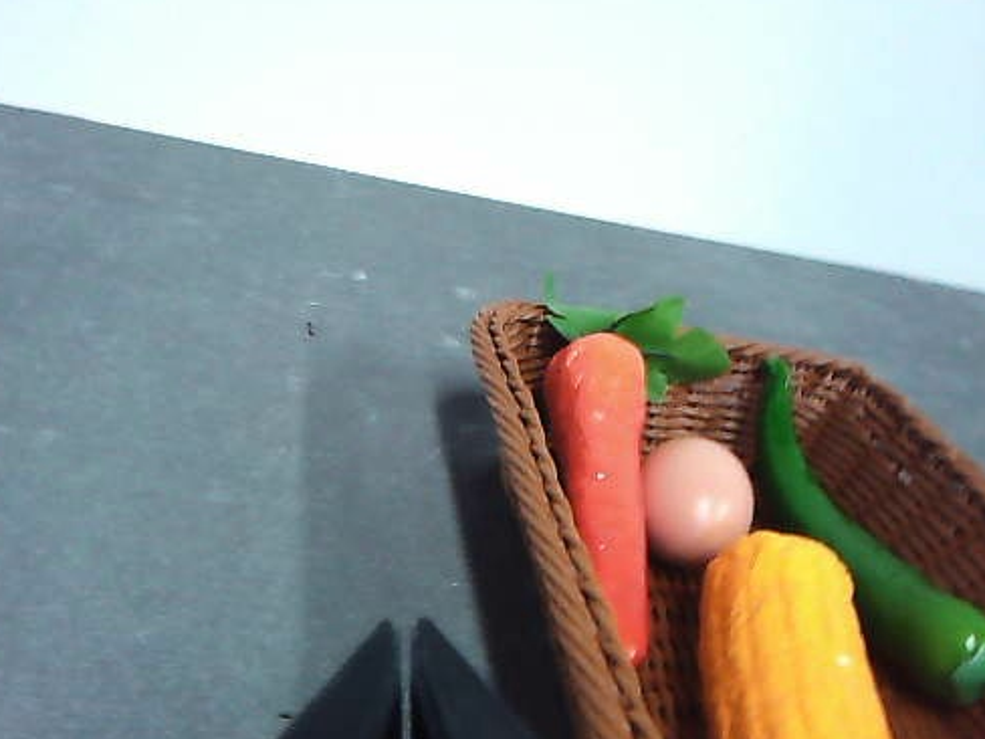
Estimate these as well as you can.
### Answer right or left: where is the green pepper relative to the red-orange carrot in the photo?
right

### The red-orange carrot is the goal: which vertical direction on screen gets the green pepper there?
up

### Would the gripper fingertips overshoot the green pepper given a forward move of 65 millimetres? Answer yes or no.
No

